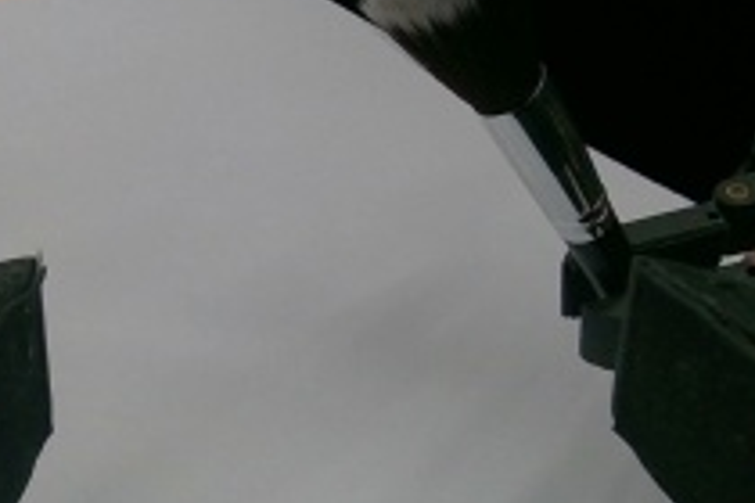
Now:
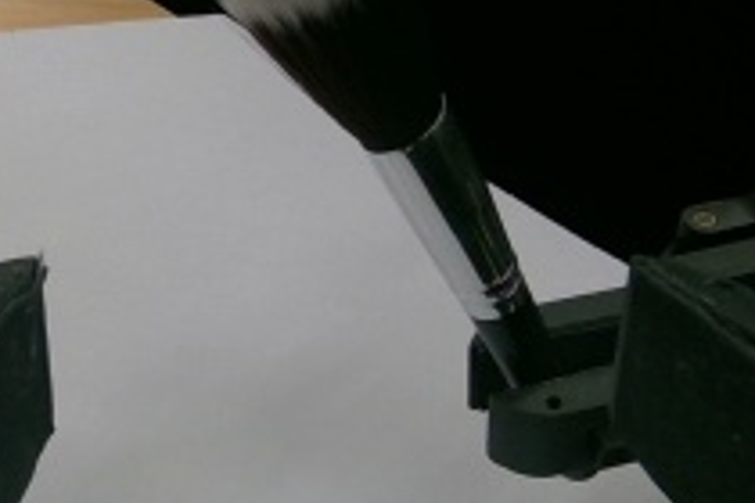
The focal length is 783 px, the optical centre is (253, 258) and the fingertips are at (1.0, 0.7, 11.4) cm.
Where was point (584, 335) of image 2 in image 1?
[666, 248]
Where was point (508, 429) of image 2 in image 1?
[599, 332]
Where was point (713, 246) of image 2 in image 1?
out of view
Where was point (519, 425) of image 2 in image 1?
[609, 329]
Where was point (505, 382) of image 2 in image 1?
[595, 294]
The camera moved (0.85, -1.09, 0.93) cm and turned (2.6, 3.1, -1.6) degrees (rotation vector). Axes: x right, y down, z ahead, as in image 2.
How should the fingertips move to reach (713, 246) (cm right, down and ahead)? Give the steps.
Match in image 1: out of view, so can't triangulate
Estimated depth ≈ 18.1 cm
Right of the camera = (x − centre x) × depth ÷ focal length = (713 − 253) × 18.1 ÷ 783 = 10.6 cm
Down from the camera = (y − centre y) × depth ÷ focal length = (246 − 258) × 18.1 ÷ 783 = -0.3 cm
From the fingertips = (right, down, depth) − fingertips = (10.6, -0.3, 18.1) − (1.0, 0.7, 11.4) = (9.6, -1.0, 6.7) cm
Would closing now pinch that exact spot? no
